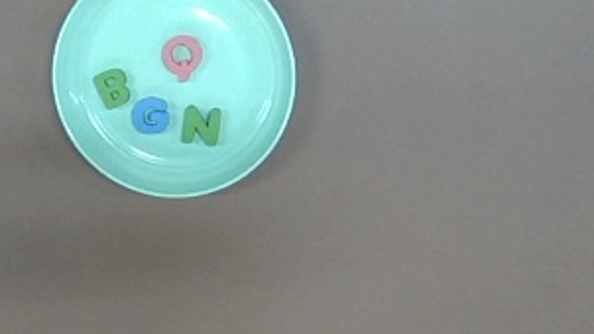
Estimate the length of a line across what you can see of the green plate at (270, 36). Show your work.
True size ≈ 19.9 cm
Opposite edges: (52, 77), (296, 77)
Size in the image = 296 - 52 = 244 px
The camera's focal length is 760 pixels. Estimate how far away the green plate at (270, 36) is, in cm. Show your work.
Depth = focal length * true size / size in the image = 760 * 19.9 / 244 = 62.0 cm
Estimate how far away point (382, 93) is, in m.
0.64
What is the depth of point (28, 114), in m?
0.65
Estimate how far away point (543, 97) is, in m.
0.64
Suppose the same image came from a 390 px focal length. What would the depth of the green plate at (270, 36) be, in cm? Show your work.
Depth = focal length * true size / size in the image = 390 * 19.9 / 244 = 31.8 cm
